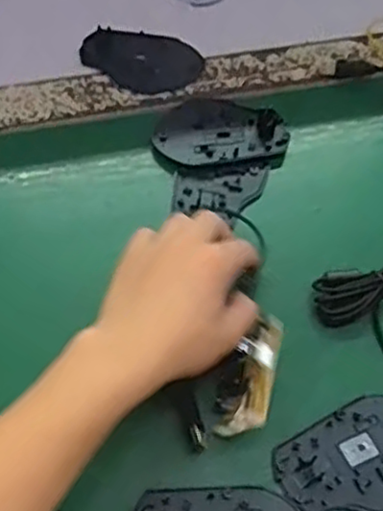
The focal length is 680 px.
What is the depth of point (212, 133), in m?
0.56
